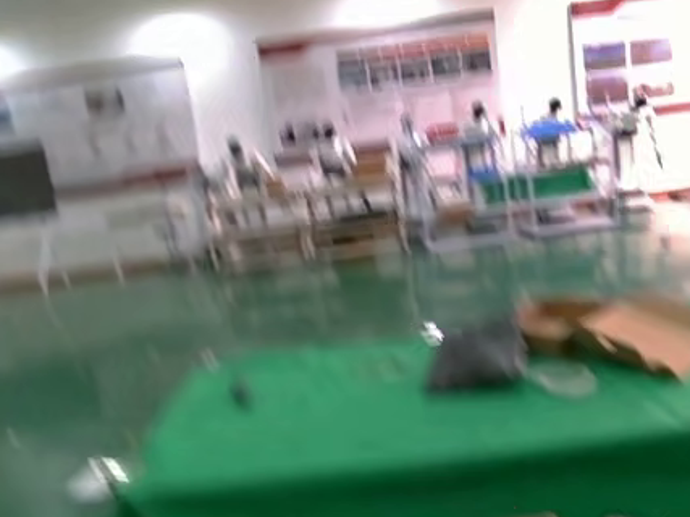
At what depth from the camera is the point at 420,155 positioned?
286.04 inches

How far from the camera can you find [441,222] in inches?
275.22

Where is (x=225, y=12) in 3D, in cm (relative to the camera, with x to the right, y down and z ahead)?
(-139.7, -288.1, 748.2)

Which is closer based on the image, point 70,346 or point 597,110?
point 70,346

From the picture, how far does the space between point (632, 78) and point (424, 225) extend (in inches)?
118.90

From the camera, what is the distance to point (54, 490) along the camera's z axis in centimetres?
275.1

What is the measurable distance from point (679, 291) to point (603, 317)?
11.106ft

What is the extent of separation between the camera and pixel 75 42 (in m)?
7.436

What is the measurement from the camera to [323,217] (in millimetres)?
7106

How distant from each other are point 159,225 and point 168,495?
22.589 ft

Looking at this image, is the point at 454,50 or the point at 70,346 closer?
the point at 70,346

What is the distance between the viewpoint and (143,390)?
3817 mm

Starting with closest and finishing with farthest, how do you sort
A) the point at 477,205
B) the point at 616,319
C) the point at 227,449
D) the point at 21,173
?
the point at 227,449
the point at 616,319
the point at 21,173
the point at 477,205

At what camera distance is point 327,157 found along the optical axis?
7.359m

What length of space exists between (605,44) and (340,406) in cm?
740.0

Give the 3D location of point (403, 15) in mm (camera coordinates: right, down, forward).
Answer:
(682, -2843, 7458)

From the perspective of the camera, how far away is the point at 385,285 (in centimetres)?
556.5

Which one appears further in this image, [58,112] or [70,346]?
[58,112]

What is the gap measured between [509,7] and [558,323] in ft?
22.787

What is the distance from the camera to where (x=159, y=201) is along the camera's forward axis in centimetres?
747.4

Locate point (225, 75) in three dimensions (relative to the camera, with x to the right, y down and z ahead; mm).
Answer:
(-1405, -2156, 7525)

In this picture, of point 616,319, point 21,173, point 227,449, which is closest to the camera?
point 227,449

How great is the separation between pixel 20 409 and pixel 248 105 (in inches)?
184.96
